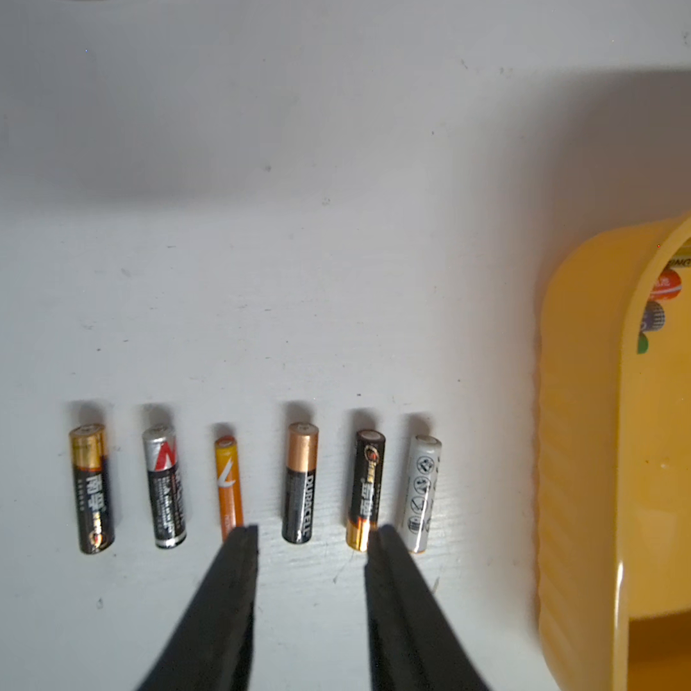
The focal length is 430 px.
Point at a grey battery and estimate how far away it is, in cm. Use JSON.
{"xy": [426, 446], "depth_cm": 19.8}
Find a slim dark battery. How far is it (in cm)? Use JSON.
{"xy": [88, 446], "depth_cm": 18.0}
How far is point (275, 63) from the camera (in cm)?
18.8
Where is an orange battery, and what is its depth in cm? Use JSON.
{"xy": [225, 446], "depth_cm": 19.2}
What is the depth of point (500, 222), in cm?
20.4
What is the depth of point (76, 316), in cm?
18.8
